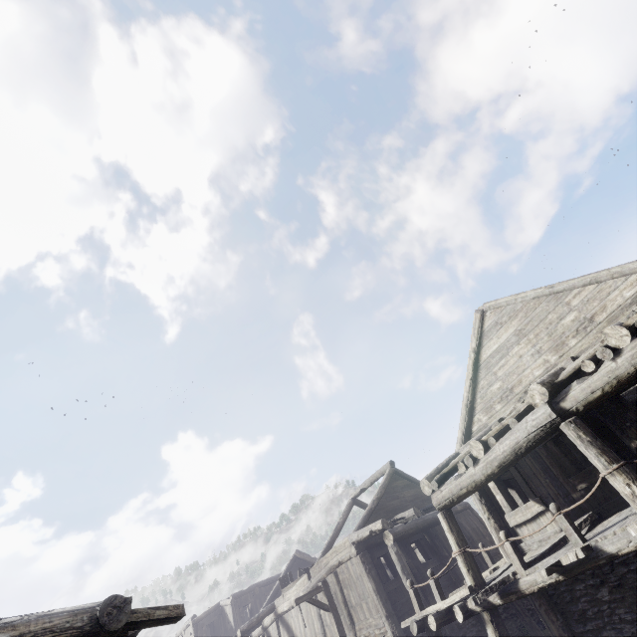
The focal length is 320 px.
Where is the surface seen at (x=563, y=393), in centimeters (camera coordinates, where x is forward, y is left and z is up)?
(696, -536, -164)

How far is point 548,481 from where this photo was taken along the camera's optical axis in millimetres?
8750

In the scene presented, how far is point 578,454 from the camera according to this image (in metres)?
9.94

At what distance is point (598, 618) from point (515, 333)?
7086 millimetres

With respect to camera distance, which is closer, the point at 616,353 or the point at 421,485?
the point at 616,353

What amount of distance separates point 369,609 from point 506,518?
800 cm

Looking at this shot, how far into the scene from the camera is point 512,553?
7.24m

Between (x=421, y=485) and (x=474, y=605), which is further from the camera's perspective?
(x=421, y=485)

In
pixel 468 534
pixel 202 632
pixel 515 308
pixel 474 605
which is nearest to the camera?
pixel 474 605

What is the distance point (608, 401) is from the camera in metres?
7.68

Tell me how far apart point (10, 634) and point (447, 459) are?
35.0 ft

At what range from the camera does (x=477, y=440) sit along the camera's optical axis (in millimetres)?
8398

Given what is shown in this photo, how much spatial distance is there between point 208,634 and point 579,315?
133 ft

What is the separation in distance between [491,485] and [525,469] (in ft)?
4.16

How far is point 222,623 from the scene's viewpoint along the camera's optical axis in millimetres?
25906

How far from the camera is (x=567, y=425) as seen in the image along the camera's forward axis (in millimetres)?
6613

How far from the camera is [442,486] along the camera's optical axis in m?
9.23

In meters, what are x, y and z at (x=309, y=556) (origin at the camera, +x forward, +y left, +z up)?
(25.50, 0.76, -19.09)

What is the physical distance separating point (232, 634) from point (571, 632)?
26.9 meters

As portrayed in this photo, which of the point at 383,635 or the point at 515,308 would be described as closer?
the point at 515,308

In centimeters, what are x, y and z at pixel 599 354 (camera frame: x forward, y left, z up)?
(640, -565, -73)

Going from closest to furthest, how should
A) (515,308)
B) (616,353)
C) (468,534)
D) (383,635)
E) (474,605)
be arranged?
(616,353) < (474,605) < (515,308) < (383,635) < (468,534)

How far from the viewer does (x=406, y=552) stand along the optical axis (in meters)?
15.0
